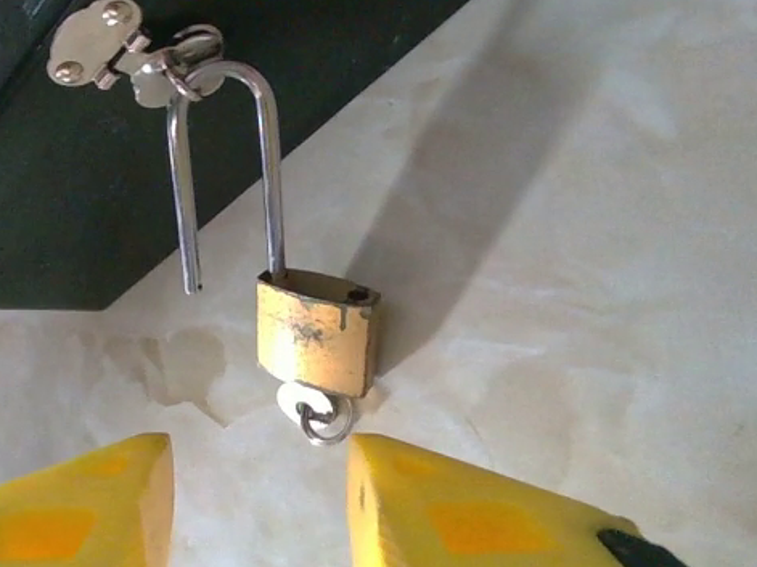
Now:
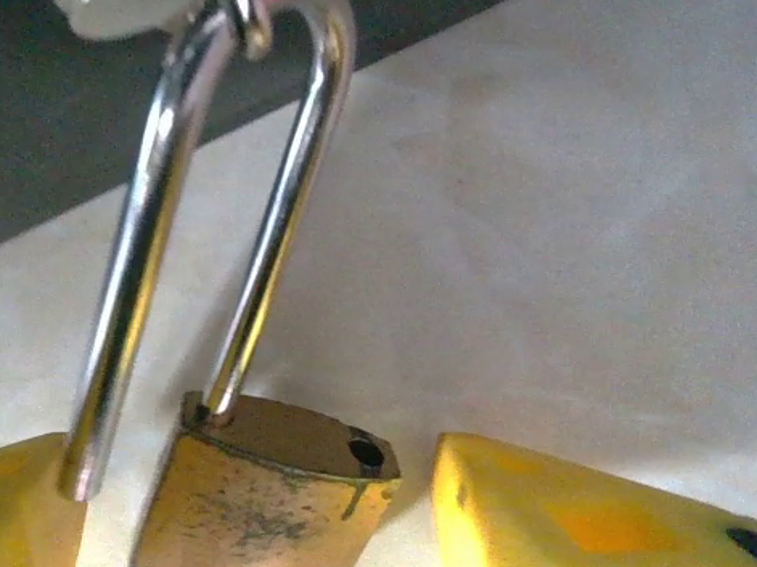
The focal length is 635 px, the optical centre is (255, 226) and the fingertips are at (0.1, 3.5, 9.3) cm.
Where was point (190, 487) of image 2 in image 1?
[265, 311]
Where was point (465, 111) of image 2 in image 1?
[419, 106]
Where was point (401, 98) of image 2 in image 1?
[383, 106]
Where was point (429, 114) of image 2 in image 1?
[399, 113]
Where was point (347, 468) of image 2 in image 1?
[337, 298]
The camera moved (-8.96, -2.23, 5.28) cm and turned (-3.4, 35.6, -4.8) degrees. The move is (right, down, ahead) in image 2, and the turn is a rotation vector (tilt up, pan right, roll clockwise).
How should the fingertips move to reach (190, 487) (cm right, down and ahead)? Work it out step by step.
In image 1: (265, 311)
Lens distortion: small
Corrected for the turn = (265, 311) rotated by (3.4, -35.6, 4.8) degrees = (-191, 267)
Parallax in x = -191 − 190 = -381 px
Pixels from centre = -191 − 255 = -446 px
Depth = (focal length × move right − pixels from centre × move ahead) ÷ parallax = (635 × (-8.96) − (-446) × 5.28) ÷ (-381) = (-5689.6 − (-2354.88)) ÷ (-381) = -3334.72 ÷ (-381) = 8.8 cm
Right of the camera = (x − centre x) × depth ÷ focal length = (190 − 255) × 8.8 ÷ 635 = -0.9 cm
Down from the camera = (y − centre y) × depth ÷ focal length = (487 − 226) × 8.8 ÷ 635 = 3.6 cm
Offset = (right, down, depth) − fingertips = (-0.9, 3.6, 8.8) − (0.1, 3.5, 9.3) = (-1.0, 0.1, -0.5) cm
Would the fingertips close on that exact spot? yes
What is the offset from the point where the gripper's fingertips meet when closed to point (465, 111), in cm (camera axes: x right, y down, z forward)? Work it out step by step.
In image 1: (419, 106)
Lens distortion: small
Corrected for the turn = (419, 106) rotated by (3.4, -35.6, 4.8) degrees = (22, 58)
Parallax in x = 22 − 465 = -443 px
Pixels from centre = 22 − 255 = -233 px
Depth = (focal length × move right − pixels from centre × move ahead) ÷ parallax = (635 × (-8.96) − (-233) × 5.28) ÷ (-443) = (-5689.6 − (-1230.24)) ÷ (-443) = -4459.36 ÷ (-443) = 10.1 cm
Right of the camera = (x − centre x) × depth ÷ focal length = (465 − 255) × 10.1 ÷ 635 = 3.3 cm
Down from the camera = (y − centre y) × depth ÷ focal length = (111 − 226) × 10.1 ÷ 635 = -1.8 cm
Offset = (right, down, depth) − fingertips = (3.3, -1.8, 10.1) − (0.1, 3.5, 9.3) = (3.2, -5.3, 0.8) cm
Would the fingertips close on that exact spot? no
